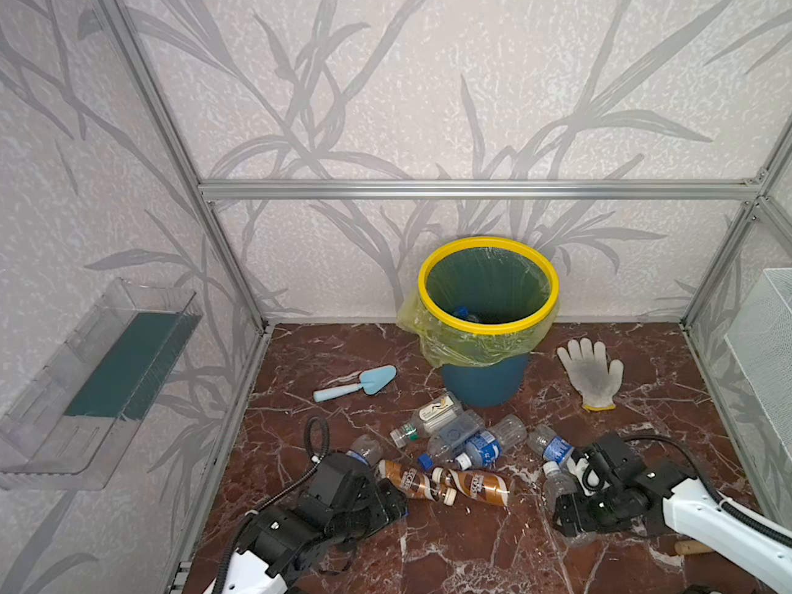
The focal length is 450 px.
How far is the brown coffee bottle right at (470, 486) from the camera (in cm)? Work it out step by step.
Edge pixels: (431, 486), (508, 486)
Actual size ≈ 15.5 cm
Apparent size = 508 - 431 = 77 px
Distance from the camera = focal length * actual size / apparent size = 450 * 15.5 / 77 = 90.6 cm
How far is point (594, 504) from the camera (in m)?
0.739
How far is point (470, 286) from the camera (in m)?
1.011
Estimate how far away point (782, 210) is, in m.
0.940
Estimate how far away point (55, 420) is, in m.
0.649
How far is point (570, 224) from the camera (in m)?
1.072
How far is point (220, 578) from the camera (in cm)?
48.3
